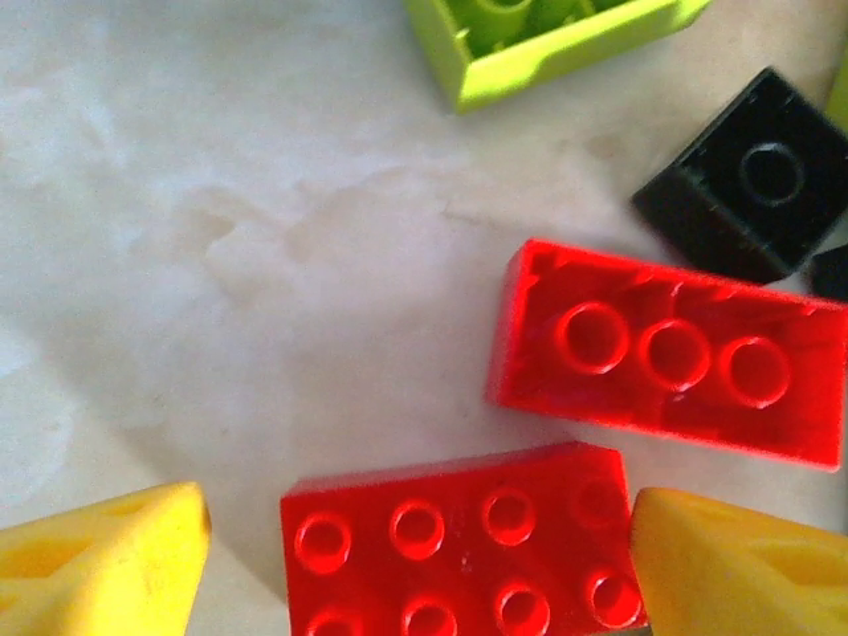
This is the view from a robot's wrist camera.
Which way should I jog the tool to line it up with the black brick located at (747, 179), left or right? right
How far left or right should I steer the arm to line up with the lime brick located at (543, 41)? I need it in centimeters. 2.5 right
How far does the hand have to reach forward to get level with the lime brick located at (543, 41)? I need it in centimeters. 5.0
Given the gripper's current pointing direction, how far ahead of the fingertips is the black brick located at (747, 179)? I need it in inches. 1.4
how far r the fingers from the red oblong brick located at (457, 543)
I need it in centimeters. 0.8
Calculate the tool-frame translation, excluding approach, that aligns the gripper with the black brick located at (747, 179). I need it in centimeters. 6.6 right, 5.2 up
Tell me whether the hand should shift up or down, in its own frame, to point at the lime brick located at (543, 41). up
